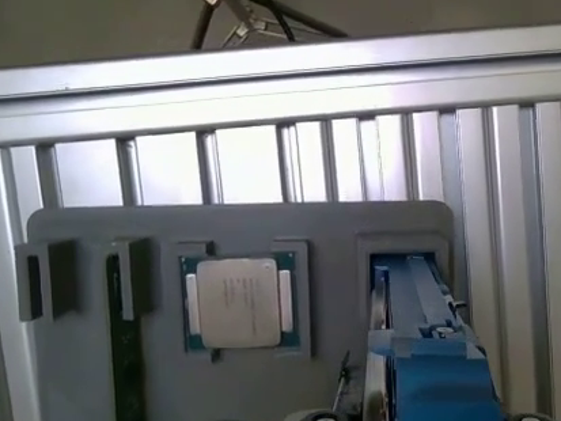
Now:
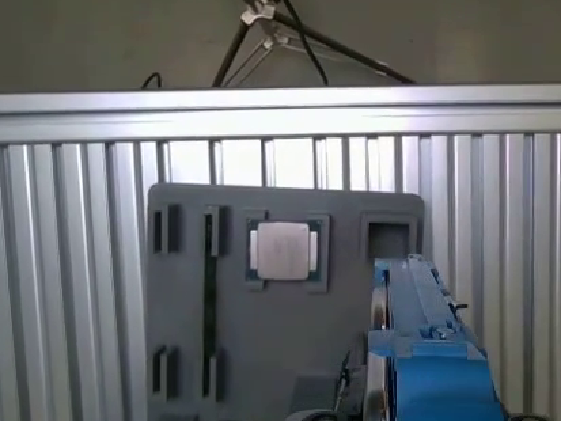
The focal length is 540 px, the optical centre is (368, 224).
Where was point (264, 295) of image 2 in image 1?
[215, 368]
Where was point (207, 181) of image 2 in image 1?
[119, 201]
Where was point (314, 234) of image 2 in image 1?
[285, 274]
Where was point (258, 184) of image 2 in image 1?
[198, 200]
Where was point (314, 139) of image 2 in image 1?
[278, 126]
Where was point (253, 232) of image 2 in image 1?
[190, 277]
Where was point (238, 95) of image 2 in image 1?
[159, 67]
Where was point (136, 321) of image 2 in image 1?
[27, 419]
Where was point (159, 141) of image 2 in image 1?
[40, 145]
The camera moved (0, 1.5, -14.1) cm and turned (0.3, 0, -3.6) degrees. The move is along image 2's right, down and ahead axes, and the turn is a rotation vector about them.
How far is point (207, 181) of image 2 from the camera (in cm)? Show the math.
Match in image 1: (119, 201)
Lens distortion: small
With the camera's turn undone = (119, 201) rotated by (-0.3, 0, 3.6) degrees = (121, 188)
Shift in x = 121 - 207 = -86 px
Pixels from centre = 121 - 368 = -247 px
Depth = (focal length × move right - pixels from centre × move ahead) / shift = (540 × 0 - (-247) × (-14.1)) / (-86) = (0 - 3482.7) / (-86) = -3482.7 / (-86) = 40.5 cm
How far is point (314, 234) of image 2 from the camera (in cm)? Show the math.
Match in image 1: (285, 274)
Lens distortion: small
With the camera's turn undone = (285, 274) rotated by (-0.3, 0, 3.6) degrees = (282, 272)
Shift in y = 272 - 234 = 38 px
Pixels from centre = 272 - 224 = 48 px
Depth = (focal length × move down - pixels from centre × move ahead) / shift = (540 × 1.5 - 48 × (-14.1)) / 38 = (810 - (-676.8)) / 38 = 1486.8 / 38 = 39.1 cm
